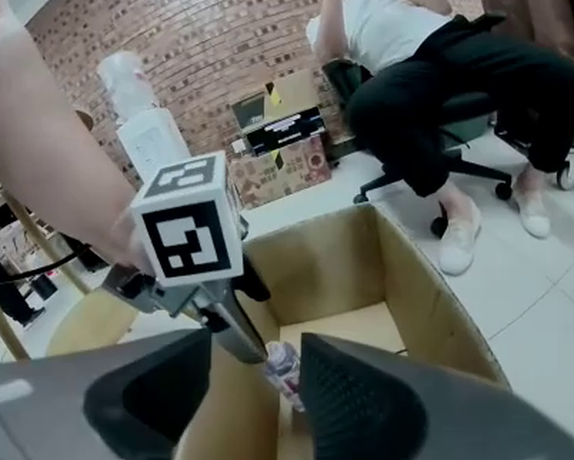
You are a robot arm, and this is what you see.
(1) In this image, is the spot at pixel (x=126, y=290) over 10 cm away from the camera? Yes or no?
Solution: yes
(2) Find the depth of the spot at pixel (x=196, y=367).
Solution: Maybe 7.9 cm.
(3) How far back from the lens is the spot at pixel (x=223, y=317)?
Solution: I'd estimate 18.3 cm.
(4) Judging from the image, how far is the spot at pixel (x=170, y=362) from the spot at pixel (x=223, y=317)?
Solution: They're about 12.7 cm apart.
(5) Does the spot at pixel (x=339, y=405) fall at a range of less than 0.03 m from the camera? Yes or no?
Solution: no
